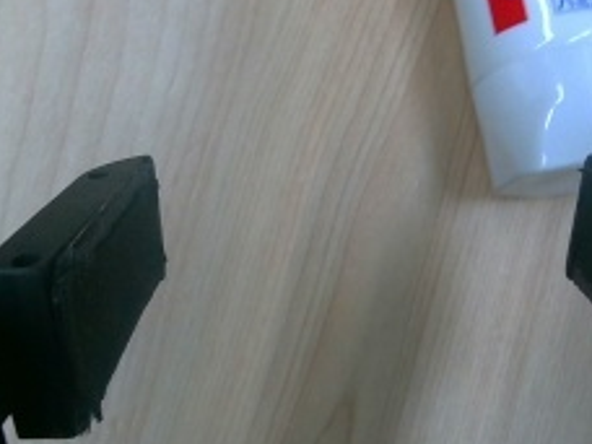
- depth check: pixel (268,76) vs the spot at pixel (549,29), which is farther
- Pixel (268,76), it's more distant.
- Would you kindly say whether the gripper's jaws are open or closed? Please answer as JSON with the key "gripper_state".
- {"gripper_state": "open"}
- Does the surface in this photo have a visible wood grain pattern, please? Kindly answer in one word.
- Yes
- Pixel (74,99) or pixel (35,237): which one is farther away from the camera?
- Pixel (74,99) is the farther one.
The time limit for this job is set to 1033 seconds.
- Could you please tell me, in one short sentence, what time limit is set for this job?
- The time limit for this job is 1033 seconds.
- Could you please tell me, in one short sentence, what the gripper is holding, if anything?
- The gripper isn't holding anything.
